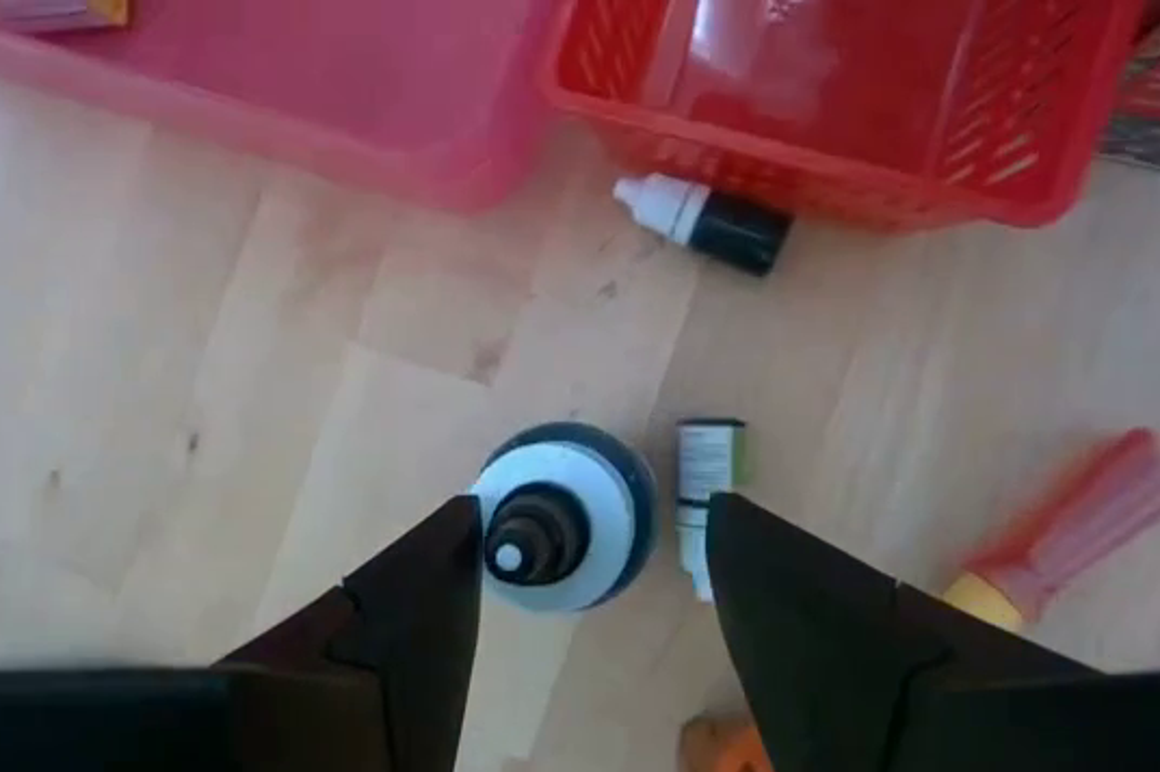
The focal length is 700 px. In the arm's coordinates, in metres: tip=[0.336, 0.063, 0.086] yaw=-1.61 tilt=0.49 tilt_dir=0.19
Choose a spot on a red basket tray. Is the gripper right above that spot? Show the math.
Red basket tray: pixel (897, 115)
Where the gripper would land: (589, 517)
Error right in the picture ≈ 0.086 m
Error up in the picture ≈ 0.108 m
Picture right, in the arm's axes = (cos(yaw), sin(yaw)) = (cos(-1.61), sin(-1.61)) = (-0.039, -0.999)
Picture up, in the arm's axes = (-sin(yaw), cos(yaw)) = (0.999, -0.039)
Move = error right × picture right + error up × picture up = 0.086 × (-0.039, -0.999) + 0.108 × (0.999, -0.039) = (0.105, -0.090) m
Target = tip + move = (0.336, 0.063) + (0.105, -0.090) = (0.441, -0.027) m
Length of the move = √(0.105² + (-0.090)²) = 0.138 m
Lined up (within 0.02 m)? 0.138 ≥ 0.02, so no
